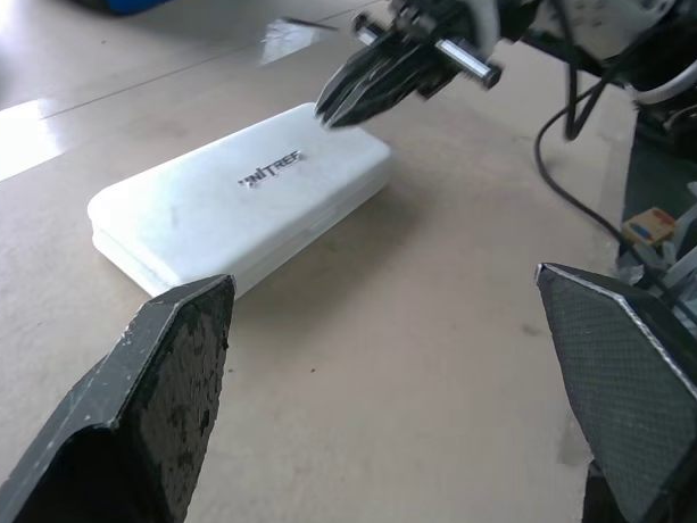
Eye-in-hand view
How far is pixel (509, 218) from where the picture was taken, in centimeters? Round it. Spell it out.
Thirty-five centimetres

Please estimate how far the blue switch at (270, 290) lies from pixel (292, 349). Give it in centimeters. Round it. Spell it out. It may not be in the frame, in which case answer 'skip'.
skip

between pixel (407, 517) and pixel (401, 17) which is further from camera
Pixel (401, 17)

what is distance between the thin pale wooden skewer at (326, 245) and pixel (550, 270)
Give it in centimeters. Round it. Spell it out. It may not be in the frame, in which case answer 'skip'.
skip

